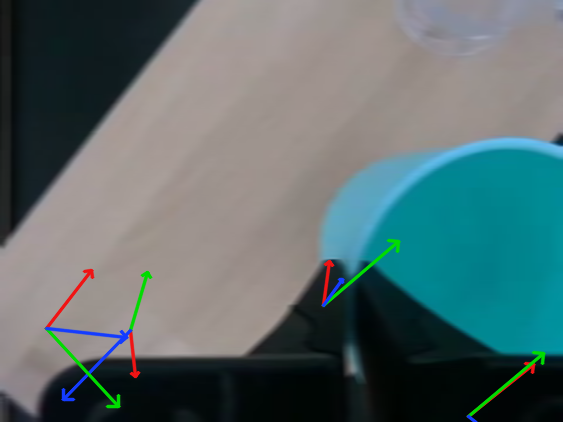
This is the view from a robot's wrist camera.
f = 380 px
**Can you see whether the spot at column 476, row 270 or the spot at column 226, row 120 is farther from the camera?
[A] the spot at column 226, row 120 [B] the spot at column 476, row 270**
[A]

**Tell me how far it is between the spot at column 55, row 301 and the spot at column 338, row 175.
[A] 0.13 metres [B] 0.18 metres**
[B]

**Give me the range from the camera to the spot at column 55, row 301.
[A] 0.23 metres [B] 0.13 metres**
[A]

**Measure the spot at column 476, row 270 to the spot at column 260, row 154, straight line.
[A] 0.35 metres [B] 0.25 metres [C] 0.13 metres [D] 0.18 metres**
[C]

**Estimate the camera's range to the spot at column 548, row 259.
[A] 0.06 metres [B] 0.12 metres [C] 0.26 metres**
[B]

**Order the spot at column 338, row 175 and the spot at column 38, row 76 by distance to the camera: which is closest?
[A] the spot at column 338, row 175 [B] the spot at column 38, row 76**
[A]

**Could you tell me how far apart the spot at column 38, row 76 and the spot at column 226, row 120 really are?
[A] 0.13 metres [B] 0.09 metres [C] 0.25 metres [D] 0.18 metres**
[C]

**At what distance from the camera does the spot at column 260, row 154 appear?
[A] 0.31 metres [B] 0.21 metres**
[B]

